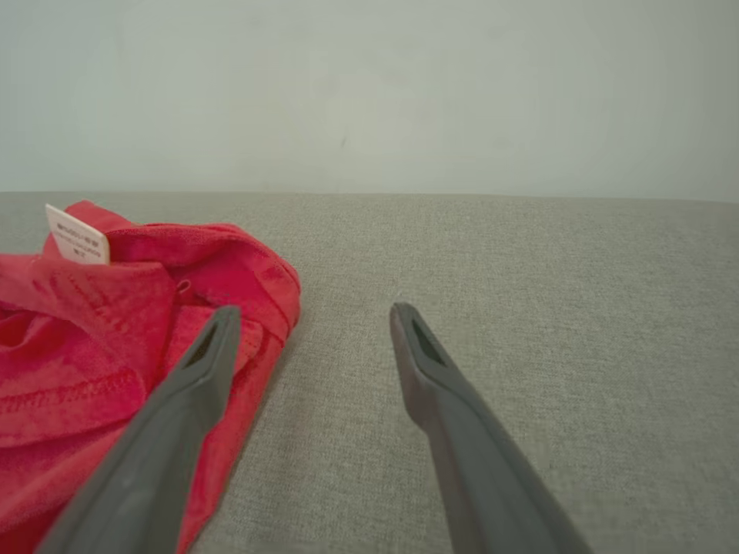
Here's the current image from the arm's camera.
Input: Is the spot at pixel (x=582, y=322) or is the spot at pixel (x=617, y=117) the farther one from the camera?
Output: It's the spot at pixel (x=617, y=117).
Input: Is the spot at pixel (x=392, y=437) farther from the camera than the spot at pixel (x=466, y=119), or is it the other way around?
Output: the spot at pixel (x=466, y=119)
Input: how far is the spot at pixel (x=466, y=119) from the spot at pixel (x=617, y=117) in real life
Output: Best guess: 15.0cm.
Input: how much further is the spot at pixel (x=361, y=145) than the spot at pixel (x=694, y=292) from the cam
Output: 25.3cm more distance.
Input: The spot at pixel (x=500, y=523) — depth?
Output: The spot at pixel (x=500, y=523) sits about 5.7cm away.
